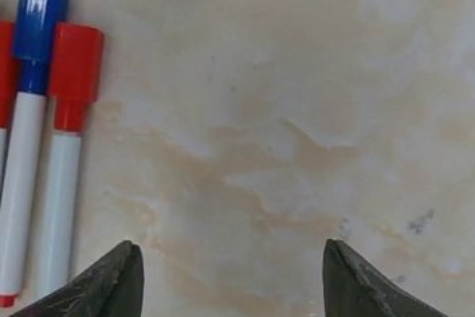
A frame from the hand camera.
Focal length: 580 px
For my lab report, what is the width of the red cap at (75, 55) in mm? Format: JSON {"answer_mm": 15}
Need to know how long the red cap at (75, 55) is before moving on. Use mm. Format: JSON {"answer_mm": 33}
